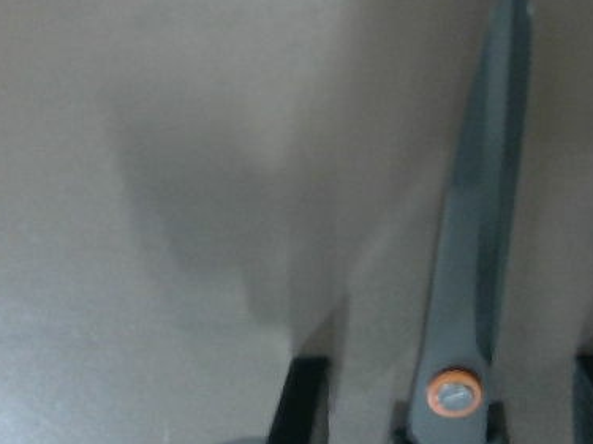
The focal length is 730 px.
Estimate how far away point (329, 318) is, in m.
0.145
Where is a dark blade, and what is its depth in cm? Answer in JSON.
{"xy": [462, 315], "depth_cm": 14.0}
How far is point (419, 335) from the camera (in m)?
0.147
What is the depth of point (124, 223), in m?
0.136
